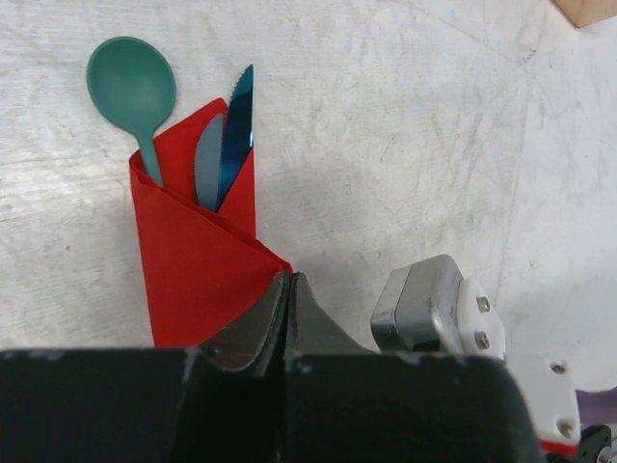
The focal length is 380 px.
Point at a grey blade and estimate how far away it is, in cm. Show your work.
Location: (208, 147)
Edges: (194, 160), (219, 162)
Span in the image = sqrt((219 - 194)^2 + (162 - 160)^2) = 25 px
True span ≈ 1.4 cm
Distance from the camera = focal length * true span / span in the image = 380 * 1.4 / 25 = 21.3 cm
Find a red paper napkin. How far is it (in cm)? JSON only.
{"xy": [208, 269], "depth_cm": 19.1}
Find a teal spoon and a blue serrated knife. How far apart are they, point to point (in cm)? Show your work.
Teal spoon: at (131, 82), depth ≈ 19.6 cm
Blue serrated knife: at (236, 145), depth ≈ 22.3 cm
Offset in the image plane ≈ 5.7 cm
Depth offset = 22.3 - 19.6 = 2.7 cm
Straight-line distance = sqrt(offset in the image plane^2 + depth offset^2) = sqrt(5.7^2 + 2.7^2) = 6.3 cm
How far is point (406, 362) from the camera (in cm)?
3.2
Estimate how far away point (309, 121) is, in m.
0.246
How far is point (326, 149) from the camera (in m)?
0.252
